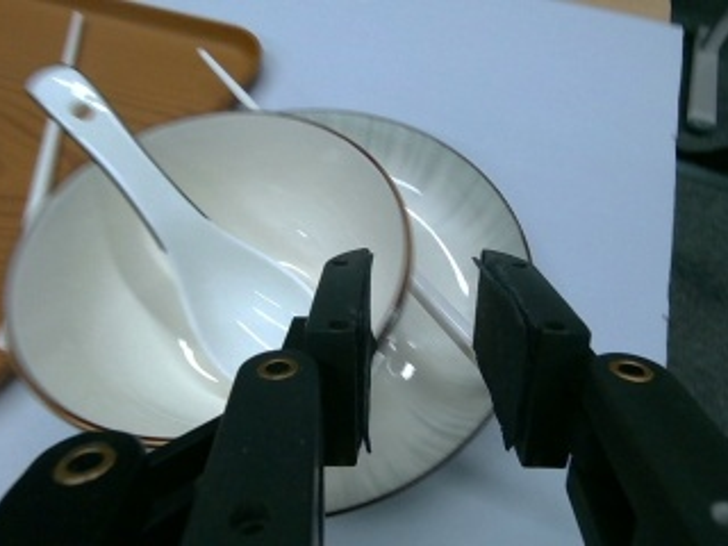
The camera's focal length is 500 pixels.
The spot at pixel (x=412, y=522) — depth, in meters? 0.169 m.
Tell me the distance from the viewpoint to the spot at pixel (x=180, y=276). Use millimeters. 168 mm.
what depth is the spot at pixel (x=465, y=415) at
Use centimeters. 16.4 cm.
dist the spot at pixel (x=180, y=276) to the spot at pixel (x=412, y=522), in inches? 4.5 in.
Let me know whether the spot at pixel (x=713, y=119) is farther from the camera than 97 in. No.
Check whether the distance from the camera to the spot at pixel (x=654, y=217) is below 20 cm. No.
